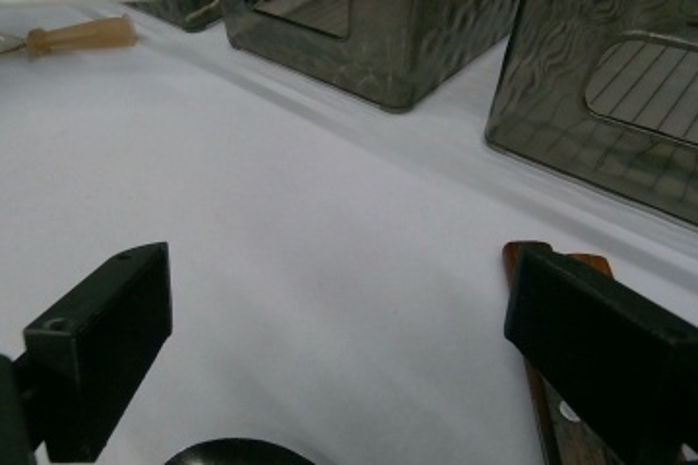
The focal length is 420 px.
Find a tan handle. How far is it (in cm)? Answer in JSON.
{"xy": [107, 33], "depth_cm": 30.4}
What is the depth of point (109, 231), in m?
0.183
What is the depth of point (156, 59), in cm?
29.4
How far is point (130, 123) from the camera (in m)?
0.241
